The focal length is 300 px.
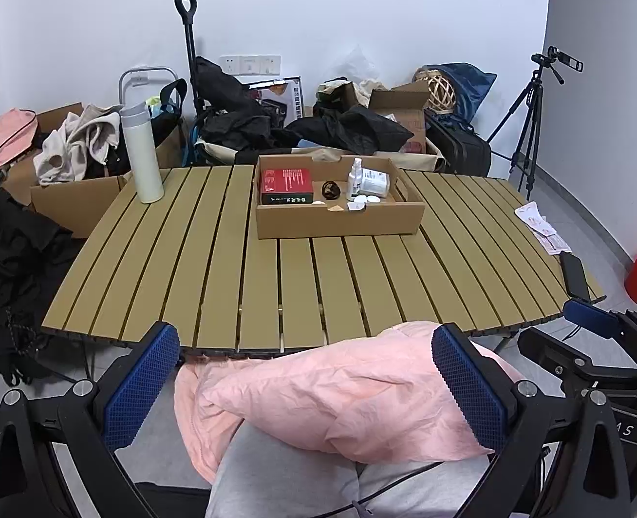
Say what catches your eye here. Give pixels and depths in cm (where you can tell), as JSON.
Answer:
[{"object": "white spray bottle", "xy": [355, 180], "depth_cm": 60.1}, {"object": "tripod", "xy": [531, 123], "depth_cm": 107.8}, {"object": "slatted wooden table", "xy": [219, 269], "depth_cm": 46.7}, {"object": "cardboard tray", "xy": [336, 225], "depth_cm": 52.8}, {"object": "black cable coil", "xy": [332, 191]}, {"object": "white thermos", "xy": [142, 154], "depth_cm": 51.3}]

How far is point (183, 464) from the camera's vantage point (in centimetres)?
59.8

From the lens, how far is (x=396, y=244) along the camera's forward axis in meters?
0.549

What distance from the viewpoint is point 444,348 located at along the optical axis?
3.99 inches

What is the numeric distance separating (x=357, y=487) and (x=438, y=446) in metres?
0.110

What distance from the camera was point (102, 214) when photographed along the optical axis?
2.269ft

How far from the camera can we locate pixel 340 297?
447 mm

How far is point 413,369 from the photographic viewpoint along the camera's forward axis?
0.256 meters

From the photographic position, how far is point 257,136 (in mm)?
797

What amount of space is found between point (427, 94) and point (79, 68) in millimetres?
1459

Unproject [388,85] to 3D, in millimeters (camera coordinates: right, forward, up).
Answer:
(305, 1093, 724)

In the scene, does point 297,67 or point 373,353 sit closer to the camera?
point 373,353

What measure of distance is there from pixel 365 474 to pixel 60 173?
101.9 centimetres

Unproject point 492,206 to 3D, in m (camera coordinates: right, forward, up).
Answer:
(0.466, 0.700, 0.132)

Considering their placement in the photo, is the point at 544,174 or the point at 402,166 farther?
the point at 544,174

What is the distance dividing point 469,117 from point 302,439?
128.1 centimetres

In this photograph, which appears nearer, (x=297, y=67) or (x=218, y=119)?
(x=218, y=119)

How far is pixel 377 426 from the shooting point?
245 millimetres
